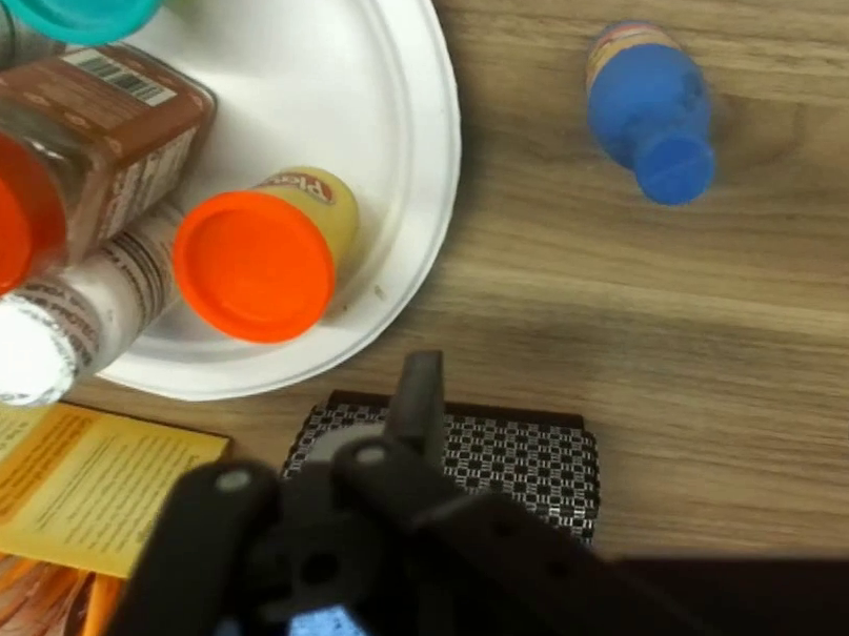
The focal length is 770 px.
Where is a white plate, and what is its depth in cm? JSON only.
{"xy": [304, 35], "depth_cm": 26.5}
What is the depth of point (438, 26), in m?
0.243
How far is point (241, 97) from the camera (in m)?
0.277
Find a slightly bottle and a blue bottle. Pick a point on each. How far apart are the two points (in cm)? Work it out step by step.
Slightly bottle: at (0, 190), depth ≈ 18.3 cm
Blue bottle: at (650, 103), depth ≈ 18.3 cm
Difference across the image ≈ 15.6 cm
Depth difference = 18.3 − 18.3 = 0.0 cm
Total distance = √(difference across the image² + depth difference²) = √(15.6² + 0.0²) = 15.6 cm
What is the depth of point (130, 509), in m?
0.297
